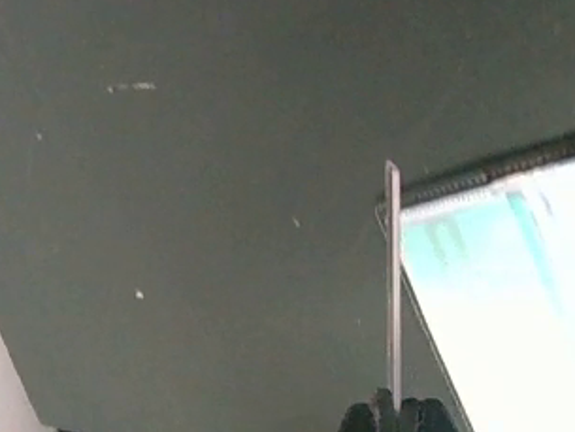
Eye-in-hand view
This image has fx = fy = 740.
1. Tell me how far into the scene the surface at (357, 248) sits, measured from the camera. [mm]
298 millimetres
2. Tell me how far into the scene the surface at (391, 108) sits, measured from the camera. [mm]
258 millimetres
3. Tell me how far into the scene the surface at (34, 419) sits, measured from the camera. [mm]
707 millimetres
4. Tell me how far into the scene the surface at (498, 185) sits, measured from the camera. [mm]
231 millimetres
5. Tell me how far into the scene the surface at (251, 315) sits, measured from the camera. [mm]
369 millimetres
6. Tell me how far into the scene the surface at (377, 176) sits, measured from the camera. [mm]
274 millimetres
